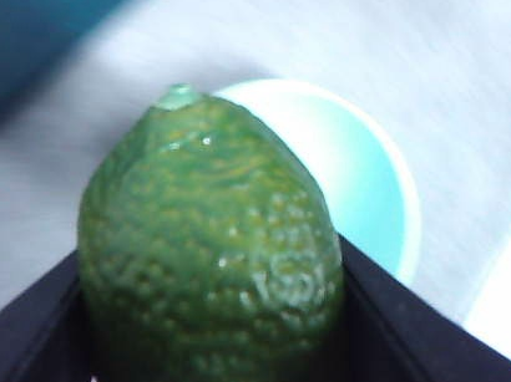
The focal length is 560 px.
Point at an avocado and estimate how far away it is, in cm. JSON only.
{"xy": [210, 261], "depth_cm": 8.1}
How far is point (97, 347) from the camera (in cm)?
9.2
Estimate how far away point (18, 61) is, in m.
0.294
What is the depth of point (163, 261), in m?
0.082
